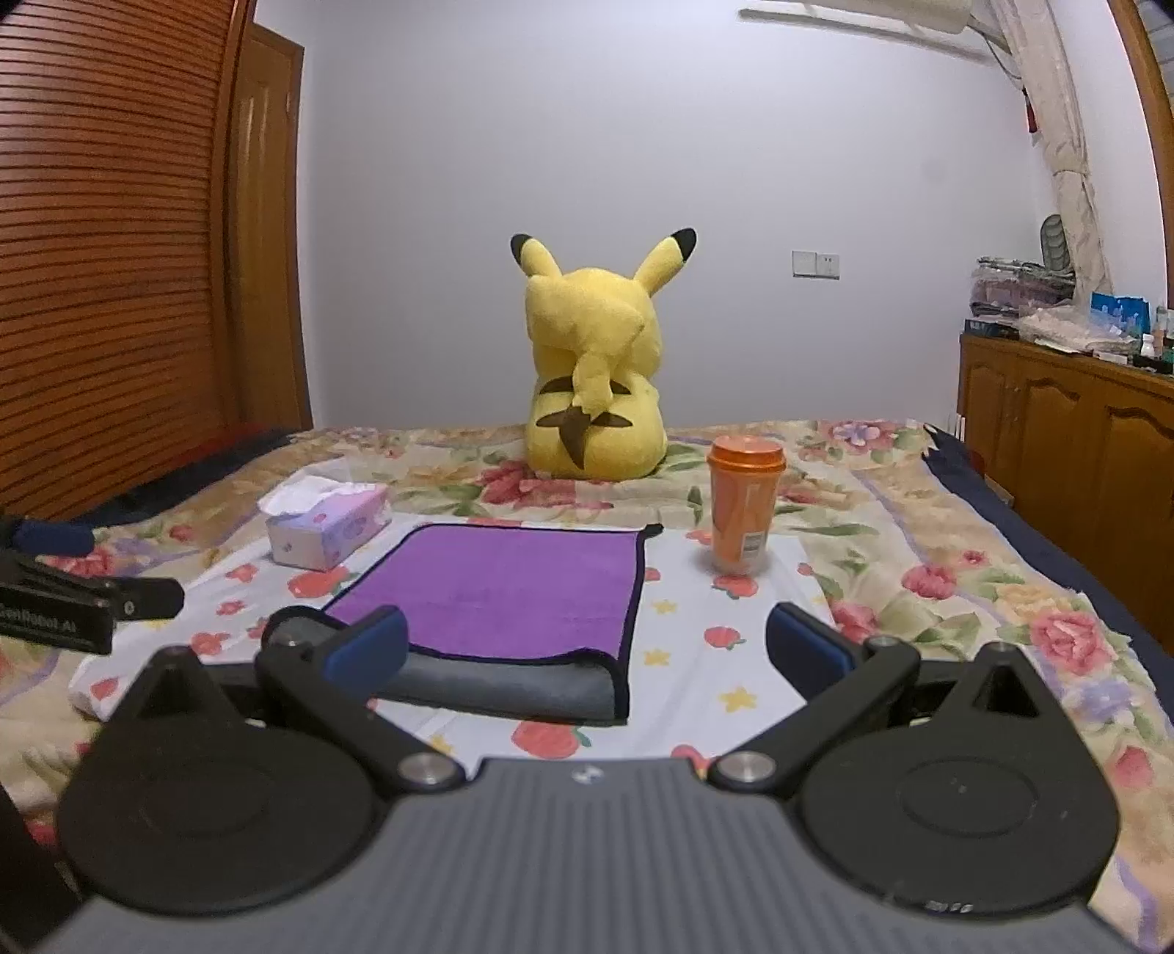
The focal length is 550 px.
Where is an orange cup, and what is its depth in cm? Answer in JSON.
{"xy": [748, 468], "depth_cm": 51.2}
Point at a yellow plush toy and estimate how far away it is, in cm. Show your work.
Location: (596, 425)
Endpoints: (604, 270), (611, 480)
Size in pixels = sqrt((611 - 604)^2 + (480 - 270)^2) = 210 px
Physical size ≈ 35.8 cm
Distance = focal length * physical size / size in pixels = 550 * 35.8 / 210 = 93.8 cm
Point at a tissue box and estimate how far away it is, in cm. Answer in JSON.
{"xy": [320, 538], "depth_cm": 54.9}
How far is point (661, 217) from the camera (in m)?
1.69
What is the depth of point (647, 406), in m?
0.93
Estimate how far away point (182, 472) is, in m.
0.79
